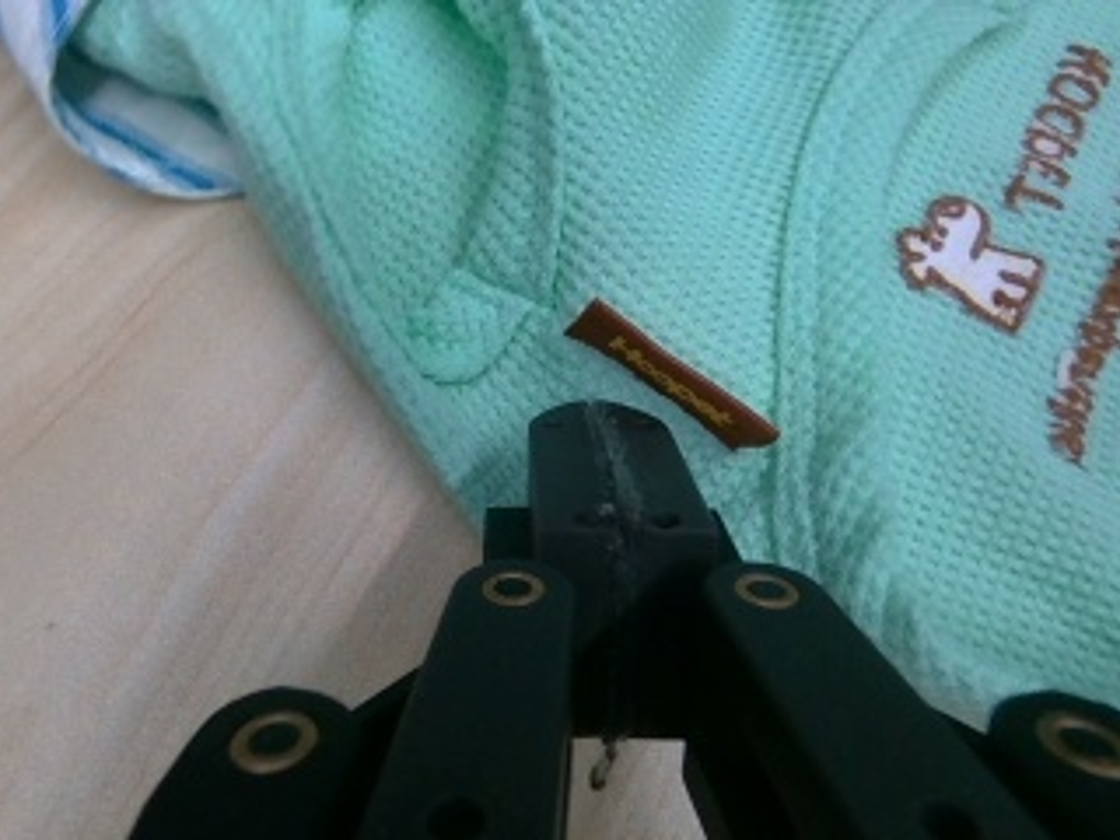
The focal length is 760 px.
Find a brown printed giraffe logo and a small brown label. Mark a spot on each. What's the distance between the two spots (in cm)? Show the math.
Brown printed giraffe logo: at (978, 264), depth ≈ 11.3 cm
Small brown label: at (677, 372), depth ≈ 9.7 cm
Offset across the image ≈ 5.1 cm
Depth offset = 11.3 − 9.7 = 1.6 cm
Distance = √(offset across the image² + depth offset²) = √(5.1² + 1.6²) = 5.3 cm
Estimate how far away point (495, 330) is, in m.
0.100
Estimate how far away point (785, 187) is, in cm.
11.3
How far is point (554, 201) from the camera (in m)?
0.101
